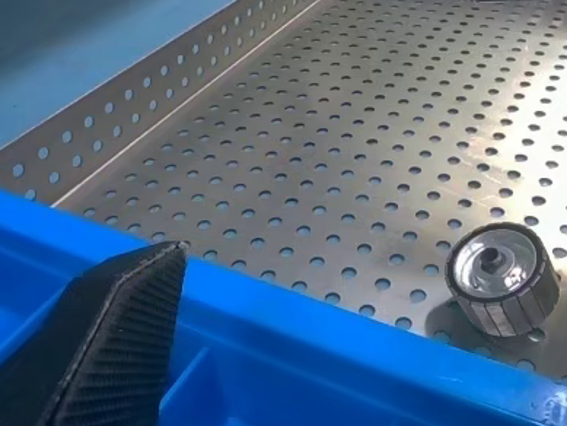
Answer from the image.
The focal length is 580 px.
How far is pixel (x=558, y=288) away from pixel (x=171, y=207) (millimeters)? Just the number. -> 180
How far is pixel (x=554, y=356) from me, looking through this camera (millimeters)? Just the number. -> 194
Not the pixel distance, the real one: how far is pixel (x=147, y=164) from pixel (x=491, y=16) (millimeters)? Just the number. -> 278
Which is further off, pixel (x=306, y=234) or pixel (x=491, y=16)? -> pixel (x=491, y=16)
I'd like to know how much farther pixel (x=558, y=288) is than pixel (x=248, y=346) from where the camera is. Give it in millimeters. Just the number. -> 46
What is the distance between the camera and pixel (x=171, y=207) (millimeters)? Just the number. -> 288
